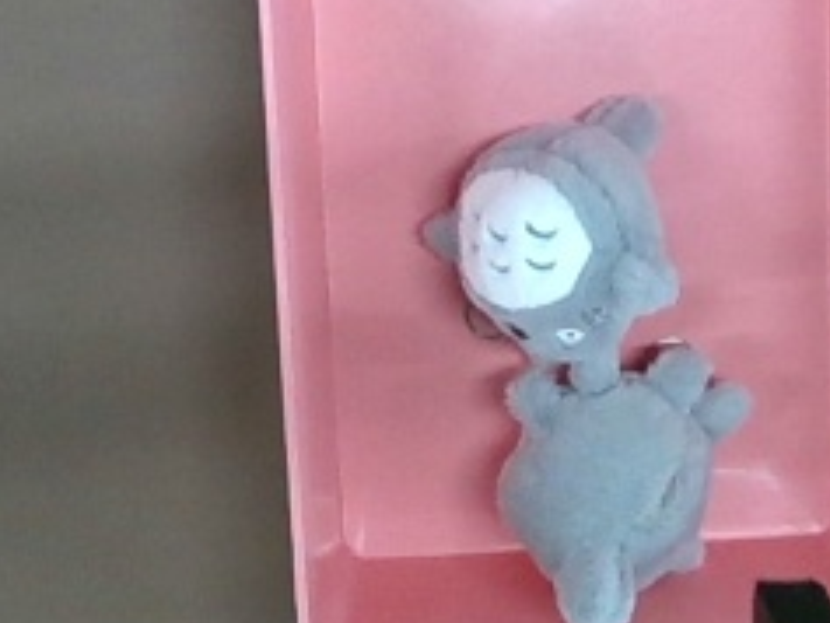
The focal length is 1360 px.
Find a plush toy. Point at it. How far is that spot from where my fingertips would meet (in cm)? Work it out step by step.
Where the fingertips would meet: at (352, 607), depth ≈ 16.4 cm
Plush toy: at (600, 491), depth ≈ 53.3 cm
Ahead = object depth - fingertip depth = 53.3 - 16.4 = 36.9 cm
Right of the fingertips ≈ 7.3 cm
Down from the fingertips ≈ 8.9 cm
Total distance = √(ahead² + right² + down²) = √(36.9² + 7.3² + 8.9²) = 38.7 cm
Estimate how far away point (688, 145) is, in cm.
58.3
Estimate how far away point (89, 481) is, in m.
0.597
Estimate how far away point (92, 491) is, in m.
0.598
